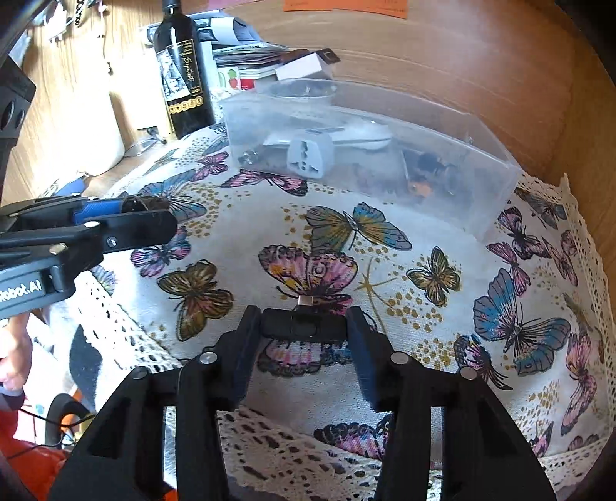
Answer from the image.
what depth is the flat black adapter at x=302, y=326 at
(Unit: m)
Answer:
around 0.115m
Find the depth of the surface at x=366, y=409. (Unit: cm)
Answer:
around 9.2cm
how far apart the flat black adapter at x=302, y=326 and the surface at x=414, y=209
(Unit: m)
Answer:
around 0.138m
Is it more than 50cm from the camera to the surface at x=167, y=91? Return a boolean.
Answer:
false
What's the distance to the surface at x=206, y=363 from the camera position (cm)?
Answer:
around 7.2cm
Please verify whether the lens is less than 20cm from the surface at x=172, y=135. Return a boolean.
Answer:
false
